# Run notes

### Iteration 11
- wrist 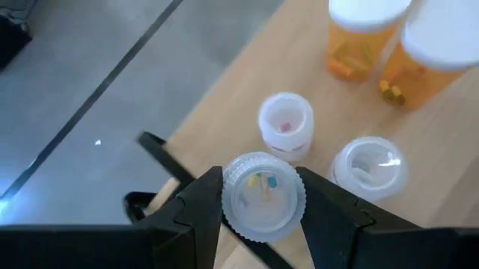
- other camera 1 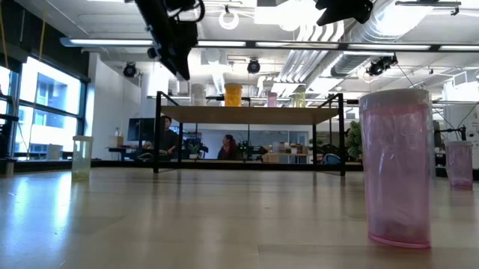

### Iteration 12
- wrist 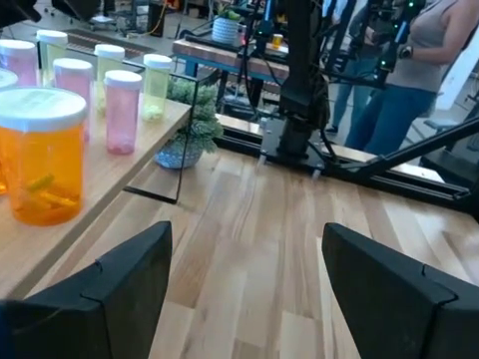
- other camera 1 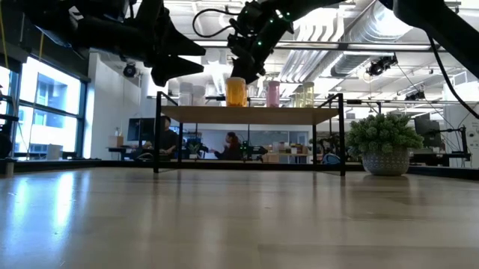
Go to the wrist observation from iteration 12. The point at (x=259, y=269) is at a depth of 39.3 cm.
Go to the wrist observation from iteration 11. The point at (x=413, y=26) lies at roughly 13.0 cm from the camera.
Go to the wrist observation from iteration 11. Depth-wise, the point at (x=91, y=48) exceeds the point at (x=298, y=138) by 159.4 cm.
